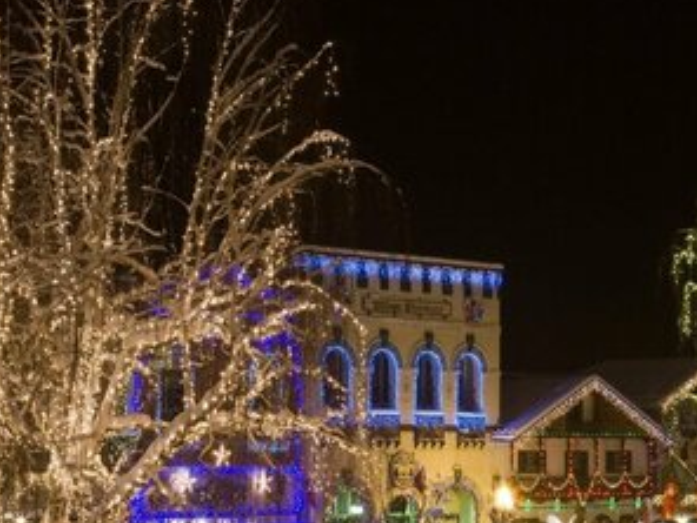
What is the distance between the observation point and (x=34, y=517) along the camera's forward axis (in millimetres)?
19181

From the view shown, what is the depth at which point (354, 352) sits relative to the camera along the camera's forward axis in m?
46.8

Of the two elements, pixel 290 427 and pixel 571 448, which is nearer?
pixel 290 427

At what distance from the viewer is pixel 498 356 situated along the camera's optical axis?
49.9 m

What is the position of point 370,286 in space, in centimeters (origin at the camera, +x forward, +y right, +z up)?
(4738, 70, -77)

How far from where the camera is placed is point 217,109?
17.4m

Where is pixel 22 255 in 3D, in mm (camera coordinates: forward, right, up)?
(16739, -3548, 59)

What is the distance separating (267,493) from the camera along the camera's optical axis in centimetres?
4501

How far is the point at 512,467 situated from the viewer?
4970cm

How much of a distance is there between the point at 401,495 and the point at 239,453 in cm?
576

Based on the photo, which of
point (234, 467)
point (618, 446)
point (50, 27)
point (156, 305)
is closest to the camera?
point (50, 27)

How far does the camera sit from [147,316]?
2041 cm

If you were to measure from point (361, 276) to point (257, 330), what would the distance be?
28.8m

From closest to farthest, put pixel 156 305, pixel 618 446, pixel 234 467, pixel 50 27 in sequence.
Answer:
pixel 50 27
pixel 156 305
pixel 234 467
pixel 618 446

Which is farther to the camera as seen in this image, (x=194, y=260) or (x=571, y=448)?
(x=571, y=448)

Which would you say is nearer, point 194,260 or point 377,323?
point 194,260

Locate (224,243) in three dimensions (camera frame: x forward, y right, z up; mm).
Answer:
(17242, -1391, 196)

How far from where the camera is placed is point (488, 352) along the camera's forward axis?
162 ft

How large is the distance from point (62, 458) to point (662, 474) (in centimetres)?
3878

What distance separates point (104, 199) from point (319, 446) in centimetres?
489

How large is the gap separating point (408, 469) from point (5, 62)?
32579 mm

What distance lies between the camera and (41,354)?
1785cm

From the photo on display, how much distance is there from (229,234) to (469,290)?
32443mm
